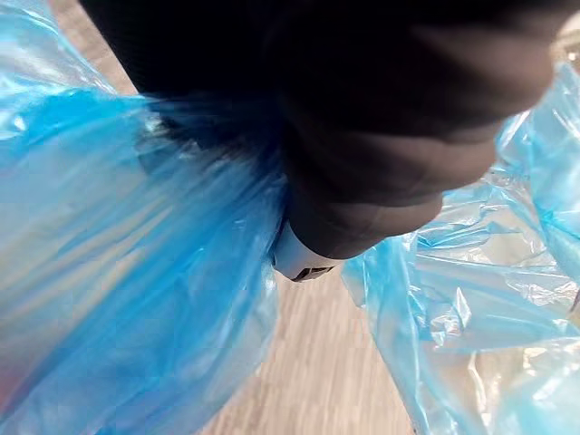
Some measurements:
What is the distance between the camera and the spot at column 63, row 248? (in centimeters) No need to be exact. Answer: around 14 centimeters
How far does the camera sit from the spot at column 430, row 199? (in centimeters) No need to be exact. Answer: around 9 centimeters
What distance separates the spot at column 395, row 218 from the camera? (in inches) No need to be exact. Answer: around 4 inches
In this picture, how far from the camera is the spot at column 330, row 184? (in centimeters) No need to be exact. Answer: around 9 centimeters
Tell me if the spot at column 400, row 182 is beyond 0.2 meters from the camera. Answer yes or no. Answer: no
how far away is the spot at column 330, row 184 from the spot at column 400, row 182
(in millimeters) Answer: around 22 millimeters
